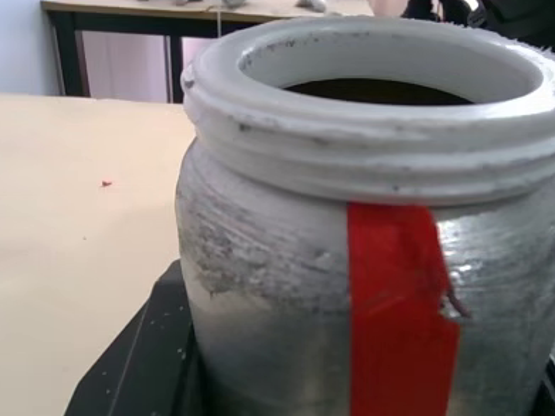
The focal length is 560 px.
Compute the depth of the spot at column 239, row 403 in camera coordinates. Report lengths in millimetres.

63 millimetres.

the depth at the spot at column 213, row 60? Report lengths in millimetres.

63 millimetres.

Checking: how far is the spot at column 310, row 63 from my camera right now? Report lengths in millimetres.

70 millimetres.

